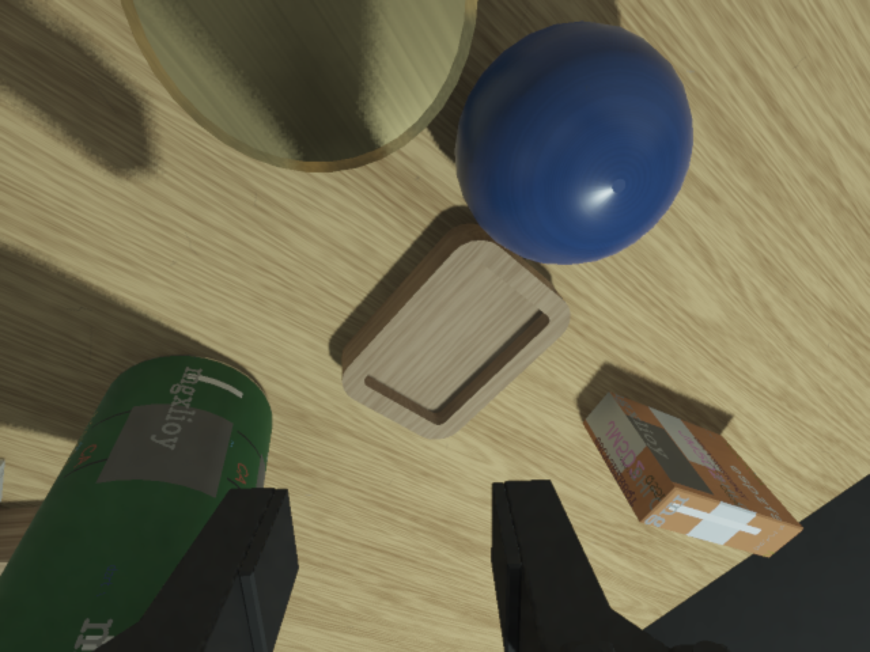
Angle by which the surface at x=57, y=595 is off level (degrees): 90
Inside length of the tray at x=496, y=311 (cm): 6.8
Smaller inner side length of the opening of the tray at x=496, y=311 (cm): 4.3
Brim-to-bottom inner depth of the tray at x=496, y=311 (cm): 0.8
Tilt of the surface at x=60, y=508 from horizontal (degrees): 90
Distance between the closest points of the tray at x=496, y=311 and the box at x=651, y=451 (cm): 5.8
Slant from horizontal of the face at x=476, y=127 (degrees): 75
